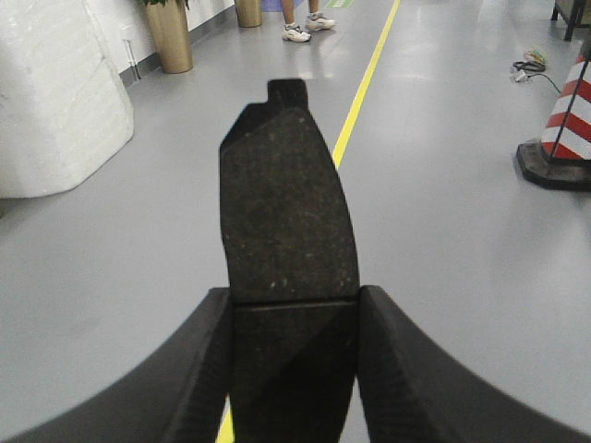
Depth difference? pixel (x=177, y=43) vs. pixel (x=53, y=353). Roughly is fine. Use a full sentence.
In this image, pixel (x=177, y=43) is behind pixel (x=53, y=353) by roughly 2.0 m.
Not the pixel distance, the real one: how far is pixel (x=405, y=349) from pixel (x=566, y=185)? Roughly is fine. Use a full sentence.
As the crow flies, pixel (x=405, y=349) to pixel (x=566, y=185) is 2.1 m.
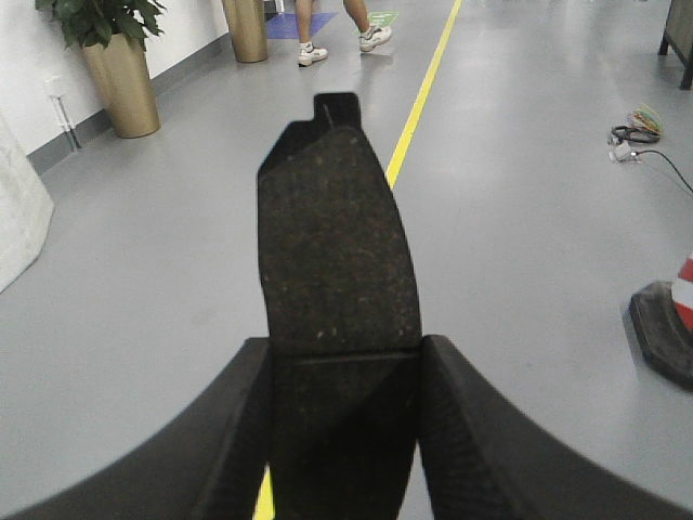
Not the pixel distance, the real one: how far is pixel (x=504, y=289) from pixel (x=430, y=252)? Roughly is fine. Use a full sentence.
As the crow flies, pixel (x=504, y=289) to pixel (x=430, y=252) is 0.3 m.
